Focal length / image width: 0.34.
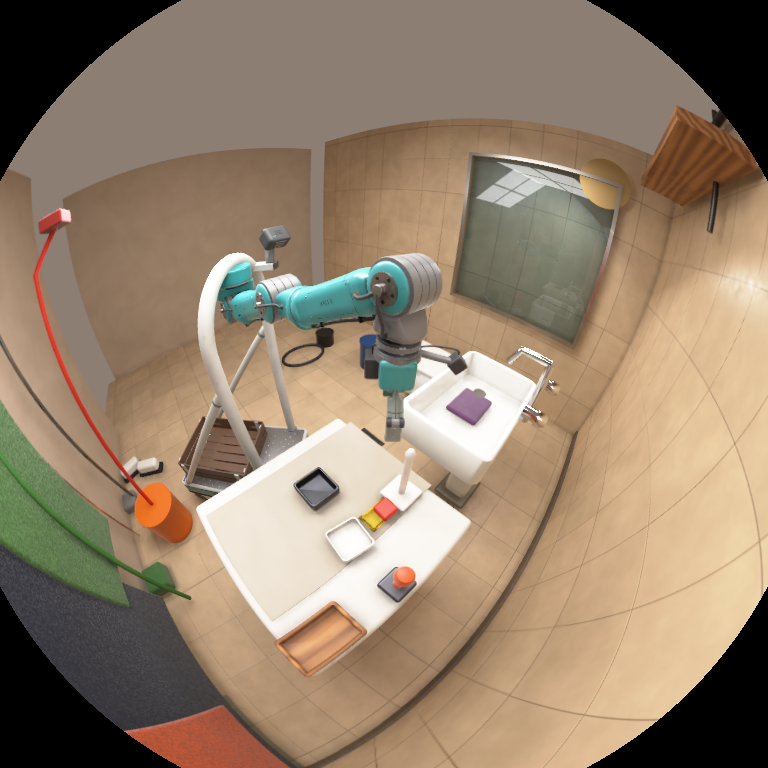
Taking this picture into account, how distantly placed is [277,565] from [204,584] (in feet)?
3.805

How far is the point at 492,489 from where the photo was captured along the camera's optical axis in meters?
1.682

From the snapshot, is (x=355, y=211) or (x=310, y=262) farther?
(x=310, y=262)

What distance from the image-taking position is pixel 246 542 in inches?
22.48

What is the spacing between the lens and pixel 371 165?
88.81 inches

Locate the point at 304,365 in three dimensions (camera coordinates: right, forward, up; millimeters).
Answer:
(-852, 2712, 198)

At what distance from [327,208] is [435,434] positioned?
136.65 inches

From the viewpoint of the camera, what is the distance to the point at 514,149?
1308mm

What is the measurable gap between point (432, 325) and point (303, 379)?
1.494 meters

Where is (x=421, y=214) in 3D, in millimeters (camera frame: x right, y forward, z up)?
(376, 2227, 1699)

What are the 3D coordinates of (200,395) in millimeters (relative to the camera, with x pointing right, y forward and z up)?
(-1890, 2237, -118)

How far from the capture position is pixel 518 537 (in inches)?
54.14

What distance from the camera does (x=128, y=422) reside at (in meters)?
1.806

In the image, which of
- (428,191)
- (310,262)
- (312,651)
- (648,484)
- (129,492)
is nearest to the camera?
(312,651)

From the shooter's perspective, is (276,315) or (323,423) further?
(323,423)

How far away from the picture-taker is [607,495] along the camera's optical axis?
0.789 meters

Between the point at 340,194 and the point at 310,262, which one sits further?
the point at 310,262

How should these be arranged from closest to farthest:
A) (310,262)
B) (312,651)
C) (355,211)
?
(312,651) → (355,211) → (310,262)

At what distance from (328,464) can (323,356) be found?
219.3 cm

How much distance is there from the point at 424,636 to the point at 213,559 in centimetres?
131.3

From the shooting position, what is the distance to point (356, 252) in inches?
121.28

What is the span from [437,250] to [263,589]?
2745 mm

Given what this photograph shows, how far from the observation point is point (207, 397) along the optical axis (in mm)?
2225
